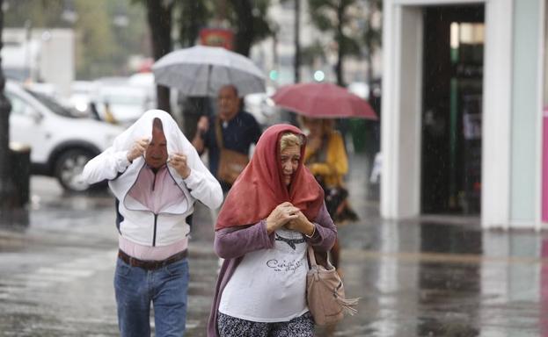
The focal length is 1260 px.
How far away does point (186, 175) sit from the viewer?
22.1ft

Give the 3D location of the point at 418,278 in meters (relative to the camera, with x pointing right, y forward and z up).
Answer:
(1.38, 12.08, -1.06)

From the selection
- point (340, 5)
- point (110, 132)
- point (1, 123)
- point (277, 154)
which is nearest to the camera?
point (277, 154)

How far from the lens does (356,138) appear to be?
40.1 metres

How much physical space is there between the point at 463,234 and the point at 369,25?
26686 millimetres

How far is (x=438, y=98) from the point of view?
1766 centimetres

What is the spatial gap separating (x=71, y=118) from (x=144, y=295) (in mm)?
15588

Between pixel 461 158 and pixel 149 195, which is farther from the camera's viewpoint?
pixel 461 158

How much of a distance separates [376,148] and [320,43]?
9559mm

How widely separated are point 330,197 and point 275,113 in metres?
31.9

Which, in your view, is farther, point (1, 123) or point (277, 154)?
point (1, 123)

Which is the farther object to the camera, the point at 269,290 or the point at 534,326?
the point at 534,326

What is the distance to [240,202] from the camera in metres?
5.89

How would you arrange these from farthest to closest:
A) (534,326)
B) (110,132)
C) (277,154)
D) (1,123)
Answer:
(110,132) → (1,123) → (534,326) → (277,154)

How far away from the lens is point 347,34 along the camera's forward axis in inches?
1690

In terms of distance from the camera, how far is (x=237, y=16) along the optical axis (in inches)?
936

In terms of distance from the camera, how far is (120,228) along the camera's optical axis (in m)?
6.98

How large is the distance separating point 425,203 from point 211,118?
745 centimetres

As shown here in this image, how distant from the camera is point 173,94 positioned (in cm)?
3600

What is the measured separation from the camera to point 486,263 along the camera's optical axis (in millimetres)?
13016

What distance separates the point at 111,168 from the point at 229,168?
3852mm

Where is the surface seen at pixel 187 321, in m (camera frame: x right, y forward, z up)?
(-0.66, 9.62, -1.17)

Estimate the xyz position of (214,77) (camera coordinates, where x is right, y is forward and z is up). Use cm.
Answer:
(-58, 1228, 88)
